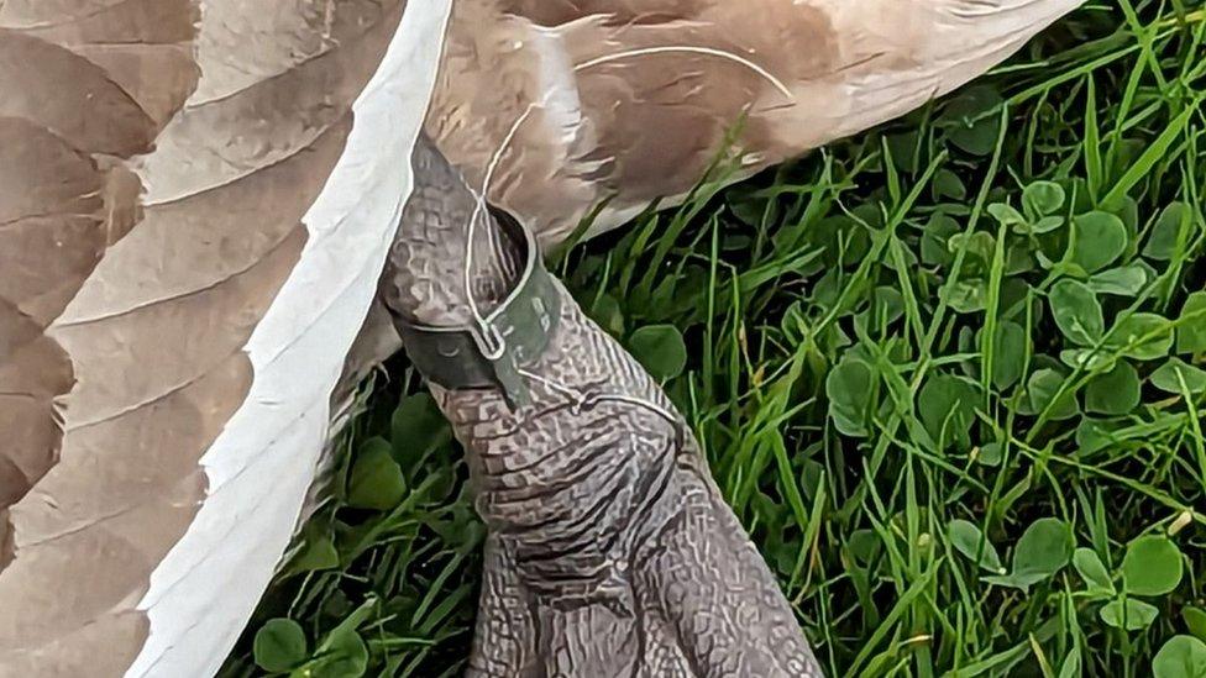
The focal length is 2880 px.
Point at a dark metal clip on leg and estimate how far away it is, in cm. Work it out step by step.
Position in the image: (496, 334)
Opposite edges: (441, 385), (548, 272)
Span in the image = √((548 - 441)² + (385 - 272)²) = 156 px
True span ≈ 2.0 cm
Depth = focal length · true span / span in the image = 2880 · 2.0 / 156 = 36.9 cm
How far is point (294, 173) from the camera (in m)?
0.307
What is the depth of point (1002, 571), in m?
0.408
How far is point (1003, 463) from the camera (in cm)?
41.4
